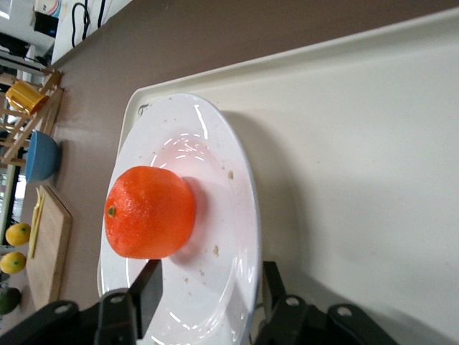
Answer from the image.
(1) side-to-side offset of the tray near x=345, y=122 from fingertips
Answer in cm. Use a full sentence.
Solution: The side-to-side move that centers the gripper on the tray near x=345, y=122 is 7.1 cm to the right.
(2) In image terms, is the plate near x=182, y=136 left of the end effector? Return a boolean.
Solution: True
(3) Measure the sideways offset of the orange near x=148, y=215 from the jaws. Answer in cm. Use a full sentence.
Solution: The arm's lateral step to align the jaws with the orange near x=148, y=215 is 4.4 cm to the left.
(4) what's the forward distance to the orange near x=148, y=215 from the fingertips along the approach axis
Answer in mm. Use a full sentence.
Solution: The forward offset of the orange near x=148, y=215 from the gripper's fingertips along the approach axis is 25 mm.
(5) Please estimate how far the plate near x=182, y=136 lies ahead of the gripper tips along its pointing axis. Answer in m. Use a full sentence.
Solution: The gripper's remaining advance to be level with the plate near x=182, y=136 is 0.072 m.
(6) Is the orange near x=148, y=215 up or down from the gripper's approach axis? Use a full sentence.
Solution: To aim directly at the orange near x=148, y=215, the end effector must shift, in its own frame, up.
